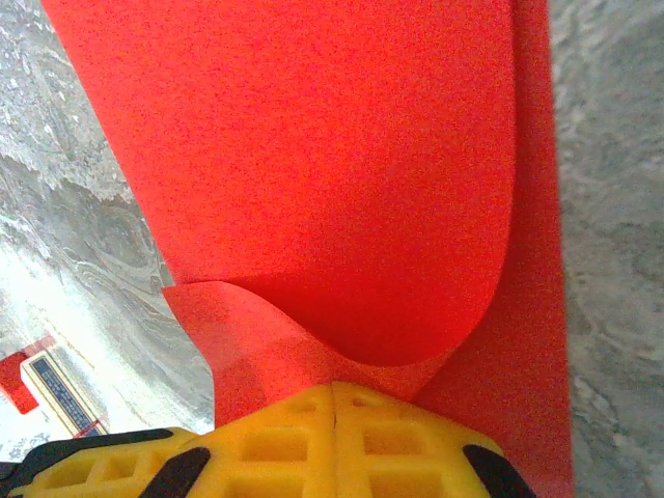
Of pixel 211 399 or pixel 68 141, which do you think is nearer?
pixel 68 141

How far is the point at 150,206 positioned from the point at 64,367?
26.5 cm

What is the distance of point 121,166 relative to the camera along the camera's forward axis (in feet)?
0.350

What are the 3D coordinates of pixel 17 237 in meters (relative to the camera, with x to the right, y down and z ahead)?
(-0.167, -0.007, 0.211)

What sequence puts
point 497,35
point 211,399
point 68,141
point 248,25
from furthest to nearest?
point 211,399 > point 68,141 > point 248,25 > point 497,35

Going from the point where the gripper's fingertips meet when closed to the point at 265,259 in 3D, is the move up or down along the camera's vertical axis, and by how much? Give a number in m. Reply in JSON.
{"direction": "up", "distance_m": 0.033}

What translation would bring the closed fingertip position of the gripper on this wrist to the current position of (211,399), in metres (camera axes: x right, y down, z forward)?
(-0.045, 0.019, 0.053)

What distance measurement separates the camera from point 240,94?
0.238ft

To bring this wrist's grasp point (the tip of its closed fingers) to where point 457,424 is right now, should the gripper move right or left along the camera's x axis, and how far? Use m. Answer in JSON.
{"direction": "right", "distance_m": 0.020}

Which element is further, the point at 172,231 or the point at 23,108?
the point at 23,108

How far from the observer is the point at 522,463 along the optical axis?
2.65 inches

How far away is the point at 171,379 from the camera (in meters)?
0.162

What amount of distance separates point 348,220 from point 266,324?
4.1cm

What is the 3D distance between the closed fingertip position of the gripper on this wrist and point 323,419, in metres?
0.022

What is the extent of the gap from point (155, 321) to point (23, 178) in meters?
0.085

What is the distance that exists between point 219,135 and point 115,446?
9.9cm

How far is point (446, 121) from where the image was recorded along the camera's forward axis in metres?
0.052

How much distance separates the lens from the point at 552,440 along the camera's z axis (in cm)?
6.2

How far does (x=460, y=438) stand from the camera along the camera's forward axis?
0.065m

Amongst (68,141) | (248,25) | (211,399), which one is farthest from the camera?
(211,399)

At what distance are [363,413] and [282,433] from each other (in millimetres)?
15

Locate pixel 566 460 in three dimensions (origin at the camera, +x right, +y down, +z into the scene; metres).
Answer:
(0.036, 0.033, 0.062)

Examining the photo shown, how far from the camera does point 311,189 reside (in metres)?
0.072

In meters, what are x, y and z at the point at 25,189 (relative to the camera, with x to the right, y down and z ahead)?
(-0.129, -0.025, 0.168)

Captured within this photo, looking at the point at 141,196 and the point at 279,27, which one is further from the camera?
the point at 141,196

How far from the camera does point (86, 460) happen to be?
0.372ft

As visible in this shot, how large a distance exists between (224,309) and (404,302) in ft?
0.186
